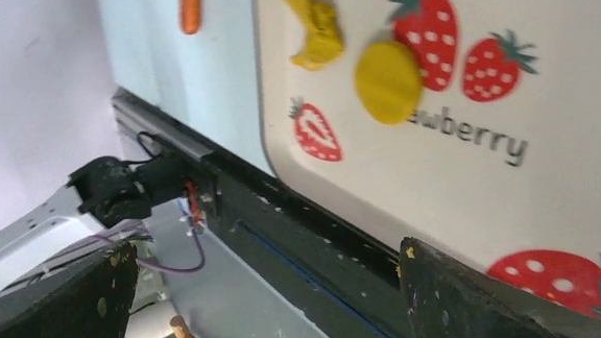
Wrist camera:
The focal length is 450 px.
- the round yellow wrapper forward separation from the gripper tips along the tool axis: 0.160 meters
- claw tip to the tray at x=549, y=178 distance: 0.168 meters
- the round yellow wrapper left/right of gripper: right
